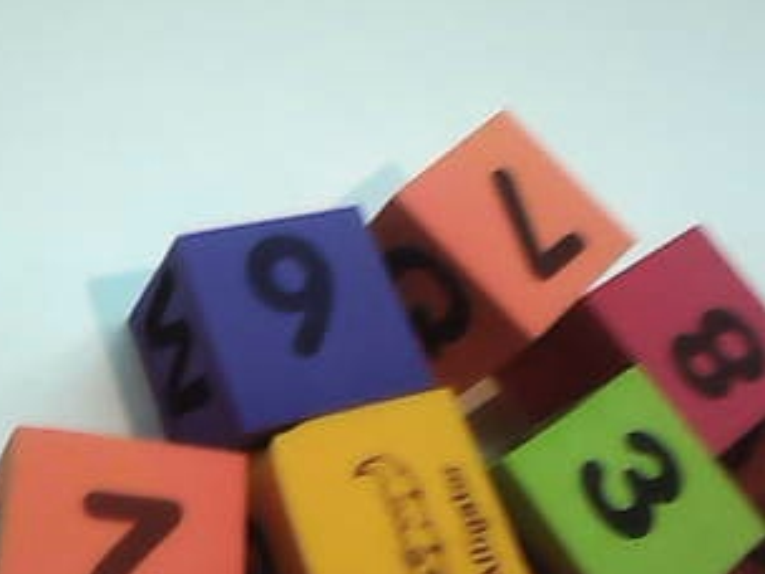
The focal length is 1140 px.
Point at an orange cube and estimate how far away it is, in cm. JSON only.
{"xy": [496, 240], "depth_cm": 29.6}
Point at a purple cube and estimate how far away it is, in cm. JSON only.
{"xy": [268, 326], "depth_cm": 26.4}
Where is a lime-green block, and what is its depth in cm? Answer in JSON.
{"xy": [620, 497], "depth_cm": 27.0}
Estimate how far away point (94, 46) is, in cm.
35.1
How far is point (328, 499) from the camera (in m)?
0.248
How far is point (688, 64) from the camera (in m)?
0.428
